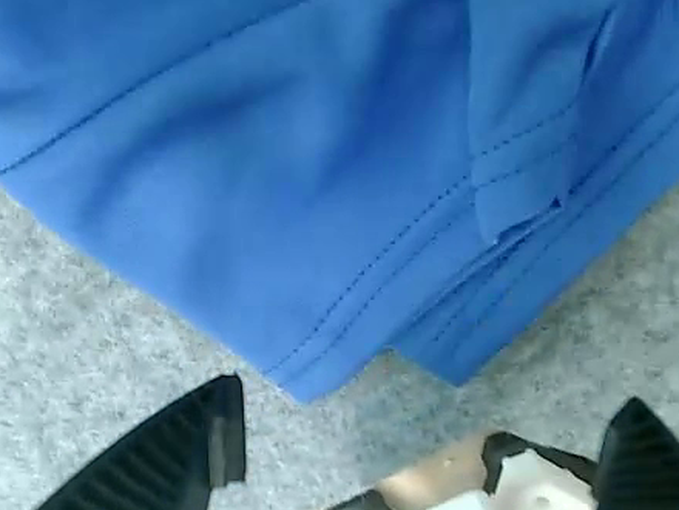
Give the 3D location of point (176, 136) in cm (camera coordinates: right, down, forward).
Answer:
(-3.6, -2.6, 15.2)

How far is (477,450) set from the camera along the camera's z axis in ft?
0.736

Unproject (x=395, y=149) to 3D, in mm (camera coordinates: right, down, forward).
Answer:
(13, -24, 164)

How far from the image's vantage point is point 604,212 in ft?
0.591

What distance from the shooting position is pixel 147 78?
146 mm

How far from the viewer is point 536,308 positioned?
0.616 feet

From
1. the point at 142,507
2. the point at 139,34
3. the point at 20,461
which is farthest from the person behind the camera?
the point at 20,461

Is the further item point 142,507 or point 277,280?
point 277,280

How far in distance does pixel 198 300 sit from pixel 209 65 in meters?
0.056

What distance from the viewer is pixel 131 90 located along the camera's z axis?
0.478 feet

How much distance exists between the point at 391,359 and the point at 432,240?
0.043 m

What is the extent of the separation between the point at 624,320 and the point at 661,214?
0.106 feet

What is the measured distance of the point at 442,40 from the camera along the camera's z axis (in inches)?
6.18

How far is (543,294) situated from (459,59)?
0.066 metres

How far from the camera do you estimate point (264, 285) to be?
0.557 feet

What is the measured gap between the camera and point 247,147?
157 mm

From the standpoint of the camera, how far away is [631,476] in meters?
0.106

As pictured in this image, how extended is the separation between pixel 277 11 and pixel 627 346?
0.137 metres

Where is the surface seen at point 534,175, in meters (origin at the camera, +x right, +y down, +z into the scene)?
(0.046, -0.018, 0.168)

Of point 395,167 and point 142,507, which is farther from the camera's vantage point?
point 395,167

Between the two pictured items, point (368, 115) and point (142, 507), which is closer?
point (142, 507)

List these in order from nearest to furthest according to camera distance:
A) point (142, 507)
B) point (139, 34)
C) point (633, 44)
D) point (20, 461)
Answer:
1. point (142, 507)
2. point (139, 34)
3. point (633, 44)
4. point (20, 461)
